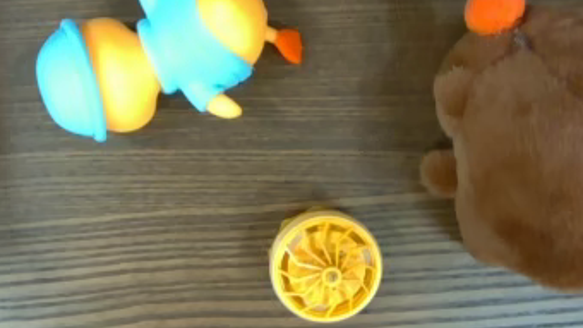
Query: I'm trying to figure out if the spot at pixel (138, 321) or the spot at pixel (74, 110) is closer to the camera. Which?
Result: the spot at pixel (74, 110)
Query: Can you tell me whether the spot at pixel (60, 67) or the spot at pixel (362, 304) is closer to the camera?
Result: the spot at pixel (60, 67)
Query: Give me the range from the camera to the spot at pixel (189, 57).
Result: about 22.7 centimeters
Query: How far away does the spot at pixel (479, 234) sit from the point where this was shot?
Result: about 24.6 centimeters
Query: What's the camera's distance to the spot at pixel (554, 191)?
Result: about 20.6 centimeters
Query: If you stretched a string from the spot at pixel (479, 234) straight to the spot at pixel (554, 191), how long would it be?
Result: about 4.7 centimeters
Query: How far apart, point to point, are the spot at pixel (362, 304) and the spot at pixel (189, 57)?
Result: about 13.6 centimeters
